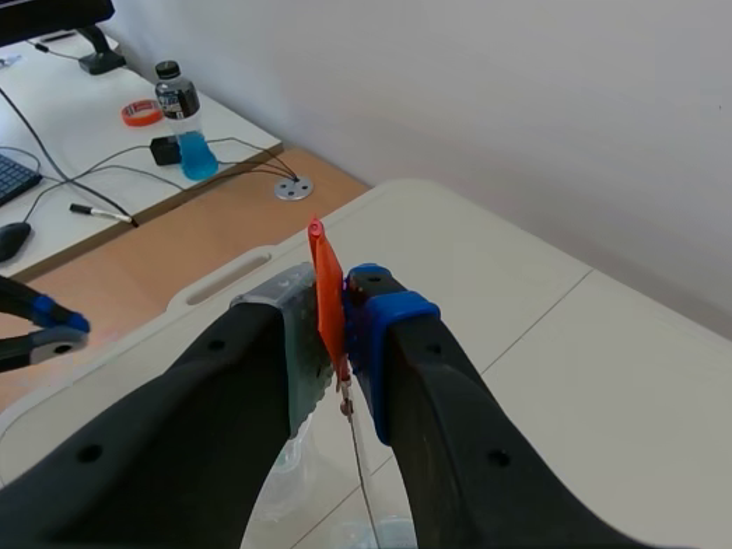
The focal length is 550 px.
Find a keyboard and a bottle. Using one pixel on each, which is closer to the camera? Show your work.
Keyboard: pixel (2, 179), depth ≈ 107.8 cm
Bottle: pixel (177, 93), depth ≈ 95.6 cm
Depths: 95.6 < 107.8
Closer to the camera: bottle
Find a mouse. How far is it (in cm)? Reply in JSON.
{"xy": [4, 242], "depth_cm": 93.1}
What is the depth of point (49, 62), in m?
1.507
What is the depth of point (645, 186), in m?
0.639
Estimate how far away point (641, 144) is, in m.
0.615
